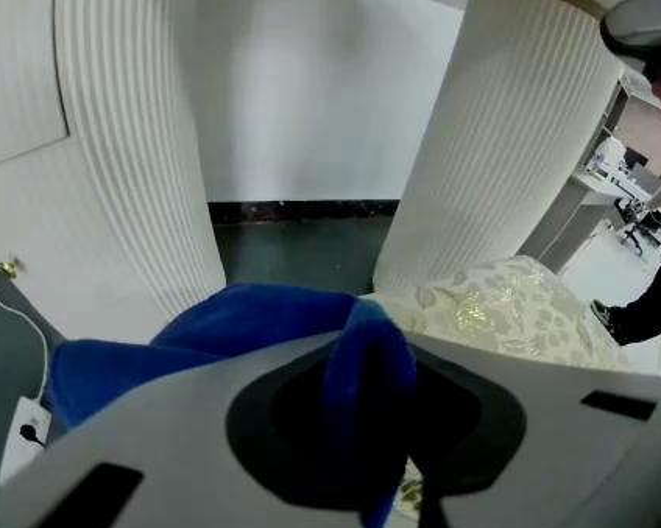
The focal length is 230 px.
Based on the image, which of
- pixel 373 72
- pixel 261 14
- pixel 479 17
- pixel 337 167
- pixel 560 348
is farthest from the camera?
pixel 337 167

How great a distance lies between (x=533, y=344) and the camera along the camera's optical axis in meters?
0.13

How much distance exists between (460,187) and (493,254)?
0.16 meters

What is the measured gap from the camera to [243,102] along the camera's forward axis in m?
0.51

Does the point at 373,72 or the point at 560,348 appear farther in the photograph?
the point at 373,72

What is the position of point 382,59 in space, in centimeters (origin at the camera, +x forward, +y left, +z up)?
(47.4, -12.7, 54.8)

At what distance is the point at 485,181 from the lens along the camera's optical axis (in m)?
0.29

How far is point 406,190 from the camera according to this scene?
46.4cm

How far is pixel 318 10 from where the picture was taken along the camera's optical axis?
0.36 metres

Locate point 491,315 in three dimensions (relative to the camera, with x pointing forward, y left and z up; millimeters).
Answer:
(143, -110, -40)

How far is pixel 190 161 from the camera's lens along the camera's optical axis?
1.081ft

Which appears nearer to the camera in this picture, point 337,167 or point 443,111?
point 443,111

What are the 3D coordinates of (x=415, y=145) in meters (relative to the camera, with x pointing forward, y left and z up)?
(0.708, -0.291, 0.407)

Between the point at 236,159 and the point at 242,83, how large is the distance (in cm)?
21.7

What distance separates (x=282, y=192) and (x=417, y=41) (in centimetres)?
62.2

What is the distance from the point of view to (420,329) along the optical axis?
0.14 metres

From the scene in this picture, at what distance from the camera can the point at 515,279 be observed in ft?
0.55

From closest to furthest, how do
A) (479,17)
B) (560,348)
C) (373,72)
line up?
(560,348)
(479,17)
(373,72)

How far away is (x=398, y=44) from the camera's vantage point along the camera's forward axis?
0.44m

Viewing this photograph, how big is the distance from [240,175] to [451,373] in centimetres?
73.7

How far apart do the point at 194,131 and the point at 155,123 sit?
12.5 cm

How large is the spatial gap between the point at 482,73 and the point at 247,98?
54.4 centimetres
